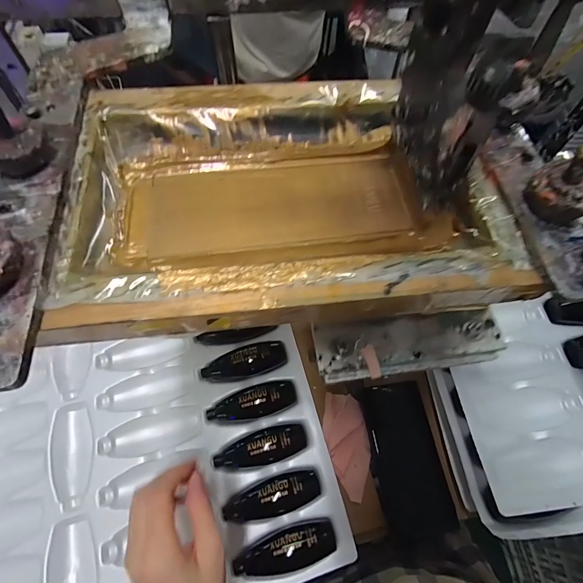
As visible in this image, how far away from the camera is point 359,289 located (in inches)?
6.45

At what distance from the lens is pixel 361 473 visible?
40.0cm

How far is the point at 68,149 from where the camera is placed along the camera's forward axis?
19.9 cm

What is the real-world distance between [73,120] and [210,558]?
30.3cm

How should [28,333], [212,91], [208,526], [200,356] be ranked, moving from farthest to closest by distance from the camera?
[200,356] > [208,526] > [212,91] > [28,333]

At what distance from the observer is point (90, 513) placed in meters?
0.368

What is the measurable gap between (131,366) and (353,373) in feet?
1.026

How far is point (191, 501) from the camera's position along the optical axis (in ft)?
0.884

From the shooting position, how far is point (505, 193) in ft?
0.616

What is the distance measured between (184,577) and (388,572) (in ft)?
0.865

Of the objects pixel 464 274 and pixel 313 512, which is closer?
pixel 464 274

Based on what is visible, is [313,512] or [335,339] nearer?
[335,339]

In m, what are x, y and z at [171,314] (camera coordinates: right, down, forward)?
(-0.052, 0.010, 0.159)

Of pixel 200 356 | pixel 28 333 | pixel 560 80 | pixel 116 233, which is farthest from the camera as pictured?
pixel 200 356

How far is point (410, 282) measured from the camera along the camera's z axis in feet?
0.545

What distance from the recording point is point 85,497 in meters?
0.375

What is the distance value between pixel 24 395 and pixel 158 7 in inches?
16.46

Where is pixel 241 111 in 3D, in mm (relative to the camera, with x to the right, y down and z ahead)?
(-30, -111, 224)

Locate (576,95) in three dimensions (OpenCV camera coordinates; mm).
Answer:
(427, -291, 515)

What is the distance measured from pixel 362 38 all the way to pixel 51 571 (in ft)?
1.775

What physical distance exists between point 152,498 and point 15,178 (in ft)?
0.728

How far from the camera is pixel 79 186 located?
0.194 m

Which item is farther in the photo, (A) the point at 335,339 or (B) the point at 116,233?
(A) the point at 335,339
